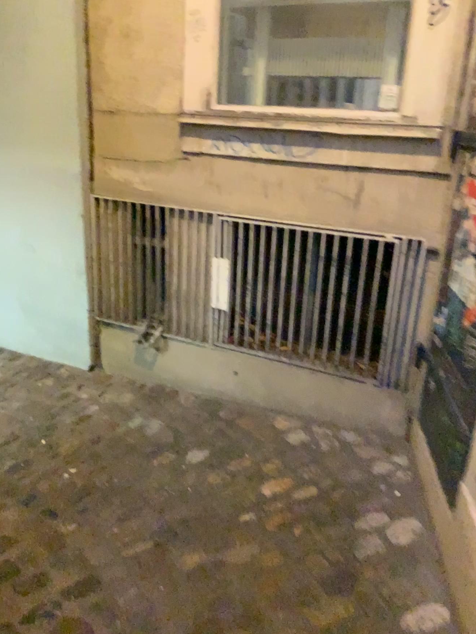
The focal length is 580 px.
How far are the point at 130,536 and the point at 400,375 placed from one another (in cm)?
113

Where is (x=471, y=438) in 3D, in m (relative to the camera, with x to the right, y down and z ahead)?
(0.57, 0.30, 1.42)

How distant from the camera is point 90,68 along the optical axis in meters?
2.53

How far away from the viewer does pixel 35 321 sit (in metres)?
3.14

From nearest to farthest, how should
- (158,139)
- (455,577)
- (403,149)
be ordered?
(455,577), (403,149), (158,139)

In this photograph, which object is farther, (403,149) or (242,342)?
(242,342)

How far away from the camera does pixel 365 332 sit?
2.32 m

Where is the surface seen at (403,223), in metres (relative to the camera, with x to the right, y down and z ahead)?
(0.59, -0.34, 2.06)

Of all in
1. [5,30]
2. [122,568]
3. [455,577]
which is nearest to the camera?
[455,577]

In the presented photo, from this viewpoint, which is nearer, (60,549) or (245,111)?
(60,549)

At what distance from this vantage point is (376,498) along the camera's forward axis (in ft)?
6.43

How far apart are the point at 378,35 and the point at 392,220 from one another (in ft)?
2.20

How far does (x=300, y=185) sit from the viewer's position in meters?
2.21

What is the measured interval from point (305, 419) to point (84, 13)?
1.97 meters

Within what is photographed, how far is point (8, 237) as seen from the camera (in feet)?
10.1

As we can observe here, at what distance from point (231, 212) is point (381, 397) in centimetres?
96

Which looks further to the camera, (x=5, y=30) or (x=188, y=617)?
(x=5, y=30)

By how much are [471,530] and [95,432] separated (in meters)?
1.57

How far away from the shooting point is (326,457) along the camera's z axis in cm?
220

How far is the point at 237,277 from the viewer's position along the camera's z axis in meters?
2.57

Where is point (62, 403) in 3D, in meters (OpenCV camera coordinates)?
(-0.81, 0.40, 2.70)

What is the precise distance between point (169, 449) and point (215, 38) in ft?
5.32

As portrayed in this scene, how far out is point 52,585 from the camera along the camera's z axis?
1.64 metres
